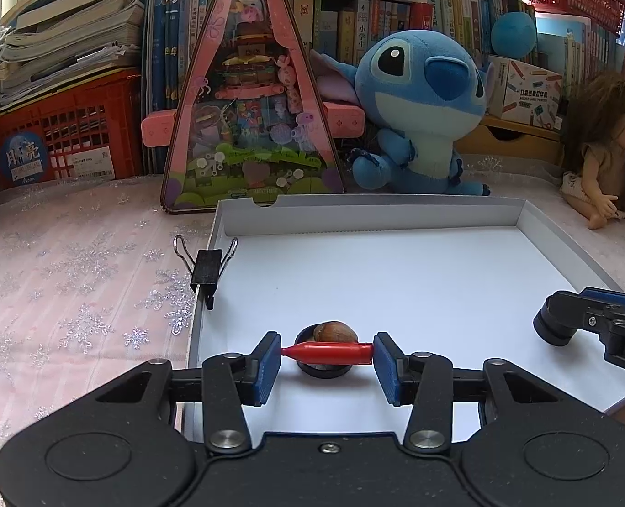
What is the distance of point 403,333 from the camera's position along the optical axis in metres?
0.200

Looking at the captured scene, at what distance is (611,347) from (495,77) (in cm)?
43.8

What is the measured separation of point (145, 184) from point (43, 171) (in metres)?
0.177

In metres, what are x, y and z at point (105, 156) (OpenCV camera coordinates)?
(-0.258, -0.120, 0.356)

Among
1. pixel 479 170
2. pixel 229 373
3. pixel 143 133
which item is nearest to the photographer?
pixel 229 373

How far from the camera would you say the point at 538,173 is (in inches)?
16.94

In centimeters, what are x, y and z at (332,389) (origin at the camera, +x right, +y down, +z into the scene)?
(1.0, 7.0, 16.6)

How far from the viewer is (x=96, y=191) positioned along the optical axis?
34.4 centimetres

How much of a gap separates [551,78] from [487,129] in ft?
0.514

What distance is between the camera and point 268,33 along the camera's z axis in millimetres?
247

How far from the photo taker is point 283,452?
0.185 feet

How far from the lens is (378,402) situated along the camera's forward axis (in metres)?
0.160

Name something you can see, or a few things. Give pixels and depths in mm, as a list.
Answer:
- black binder clip [206,267]: 190 mm
- brown nut [335,331]: 176 mm
- pink triangular toy box [250,107]: 294 mm
- white tray [368,212]: 288 mm
- black round dish [323,368]: 169 mm
- blue plush [423,107]: 292 mm

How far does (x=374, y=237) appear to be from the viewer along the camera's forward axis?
28.6 cm

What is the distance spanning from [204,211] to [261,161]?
0.073 m

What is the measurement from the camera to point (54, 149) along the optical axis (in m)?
0.336

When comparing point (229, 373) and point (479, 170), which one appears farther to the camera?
point (479, 170)

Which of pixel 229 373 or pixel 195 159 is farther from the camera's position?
pixel 195 159
